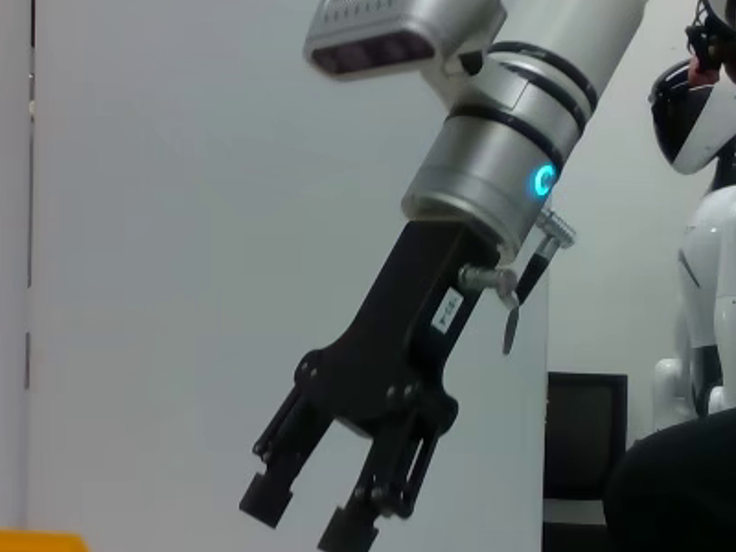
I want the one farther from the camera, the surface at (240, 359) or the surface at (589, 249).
The surface at (589, 249).
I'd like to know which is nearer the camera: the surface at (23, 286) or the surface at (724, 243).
The surface at (23, 286).
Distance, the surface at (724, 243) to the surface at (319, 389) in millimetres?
Approximately 1537 millimetres.
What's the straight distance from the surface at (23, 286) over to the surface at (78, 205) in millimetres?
Approximately 76 millimetres.
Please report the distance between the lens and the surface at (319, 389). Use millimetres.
Approximately 530 millimetres.
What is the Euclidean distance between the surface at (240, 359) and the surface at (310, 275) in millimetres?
Approximately 84 millimetres.
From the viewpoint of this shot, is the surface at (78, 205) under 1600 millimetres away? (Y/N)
Y.
